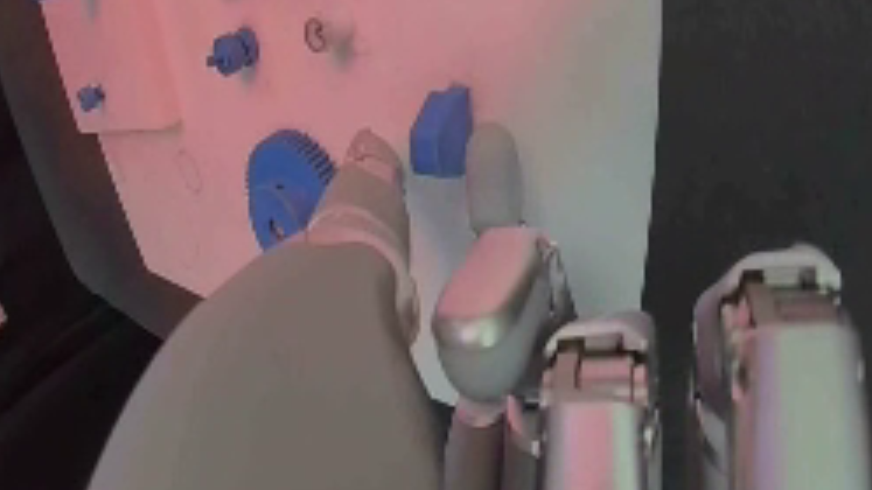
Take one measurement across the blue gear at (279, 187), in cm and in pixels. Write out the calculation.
Physical span ≈ 4.3 cm
Opposite edges: (257, 233), (304, 139)
Span in the image = √((304 − 257)² + (233 − 139)²) = 105 px
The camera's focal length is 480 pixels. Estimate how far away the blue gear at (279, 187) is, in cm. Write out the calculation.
Depth = focal length × physical span ÷ span in the image = 480 × 4.3 ÷ 105 = 19.7 cm
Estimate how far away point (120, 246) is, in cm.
40.4
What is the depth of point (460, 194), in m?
0.17
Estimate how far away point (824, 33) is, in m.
0.09
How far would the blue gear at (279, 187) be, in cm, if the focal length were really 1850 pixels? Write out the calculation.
Depth = focal length × physical span ÷ span in the image = 1850 × 4.3 ÷ 105 = 75.8 cm
